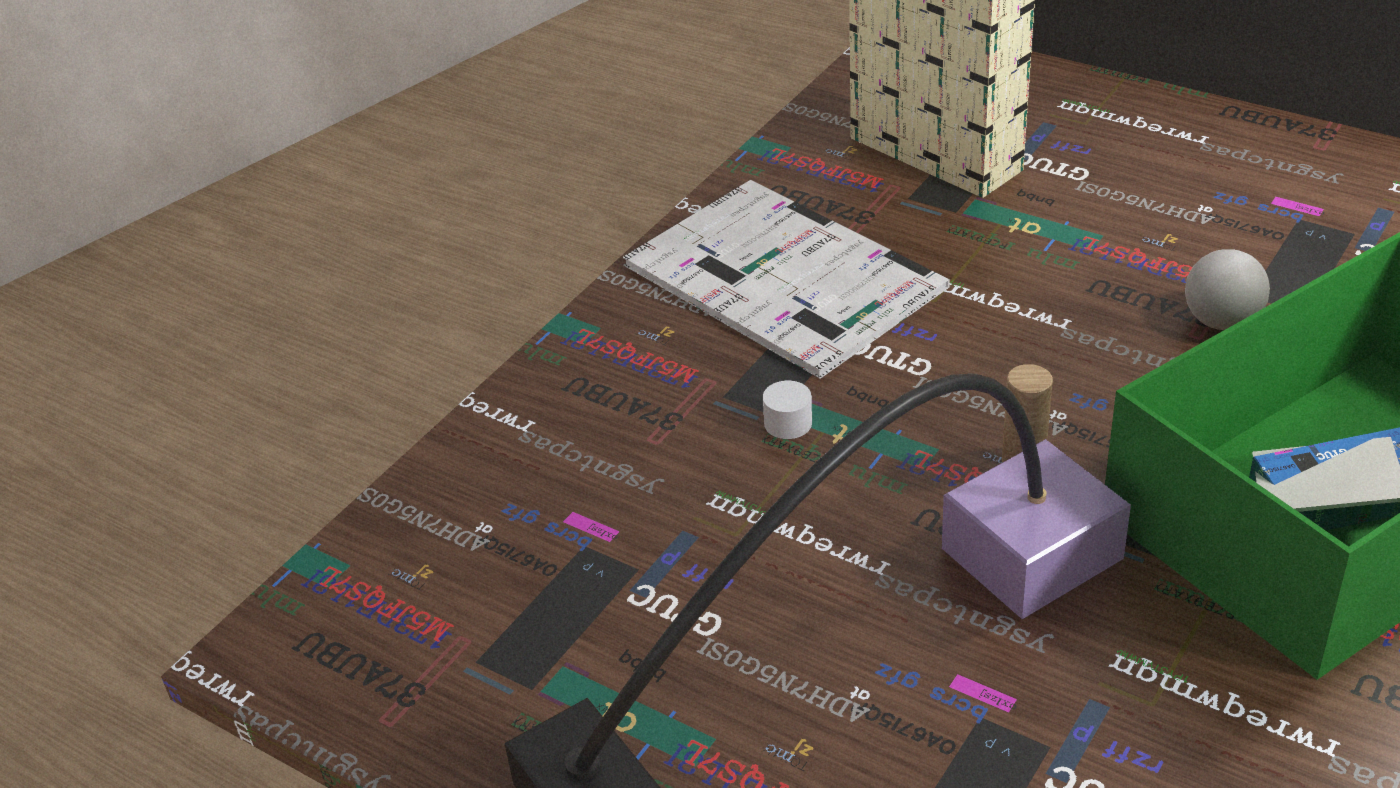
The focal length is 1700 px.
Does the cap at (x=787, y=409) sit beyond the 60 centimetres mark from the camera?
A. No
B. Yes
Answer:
B.
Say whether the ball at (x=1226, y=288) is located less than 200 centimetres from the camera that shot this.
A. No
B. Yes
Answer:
B.
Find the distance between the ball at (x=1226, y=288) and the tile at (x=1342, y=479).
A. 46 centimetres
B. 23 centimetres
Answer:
B.
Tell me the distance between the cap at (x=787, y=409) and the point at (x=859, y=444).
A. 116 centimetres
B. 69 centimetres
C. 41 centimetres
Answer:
C.
